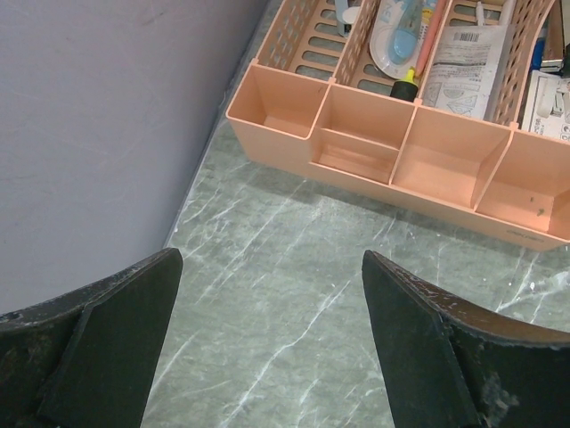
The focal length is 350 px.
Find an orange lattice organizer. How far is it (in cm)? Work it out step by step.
Position in the image: (323, 91)
Edge pixels: (232, 125), (518, 125)
Apparent span = 518 - 232 = 286 px
True span: about 24.8 cm
Distance = focal length * true span / apparent span = 350 * 24.8 / 286 = 30.3 cm
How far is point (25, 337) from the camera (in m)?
0.068
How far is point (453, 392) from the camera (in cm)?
6.1
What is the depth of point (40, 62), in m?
0.222
